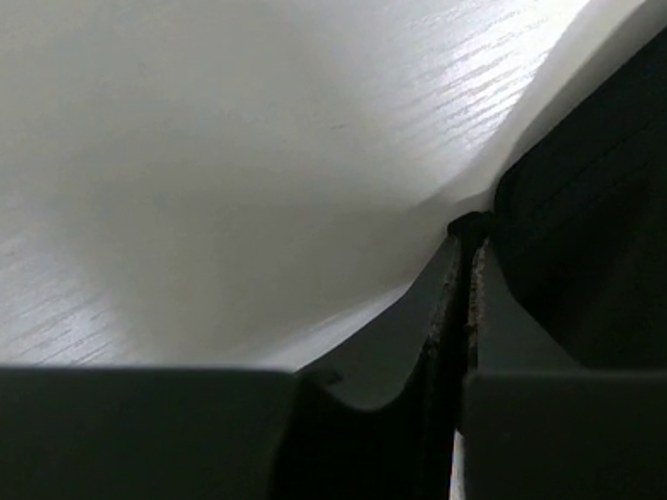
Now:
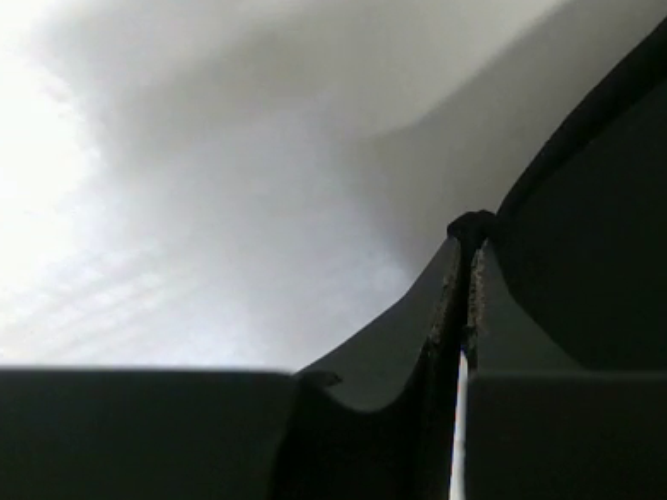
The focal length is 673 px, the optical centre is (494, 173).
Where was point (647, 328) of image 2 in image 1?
out of view
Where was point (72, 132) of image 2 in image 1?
out of view
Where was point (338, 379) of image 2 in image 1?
on the gripper
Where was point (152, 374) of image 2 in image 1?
on the gripper
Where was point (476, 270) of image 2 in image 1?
on the gripper
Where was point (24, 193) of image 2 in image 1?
out of view
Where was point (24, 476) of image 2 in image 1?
on the gripper
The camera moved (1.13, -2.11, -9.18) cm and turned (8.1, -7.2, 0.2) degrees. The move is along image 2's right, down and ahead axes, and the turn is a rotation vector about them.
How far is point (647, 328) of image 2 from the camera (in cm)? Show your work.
In image 1: out of view, so can't triangulate
Depth by eye ≈ 25.7 cm
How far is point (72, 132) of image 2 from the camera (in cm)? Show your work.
In image 1: out of view, so can't triangulate
Depth by eye ≈ 17.1 cm
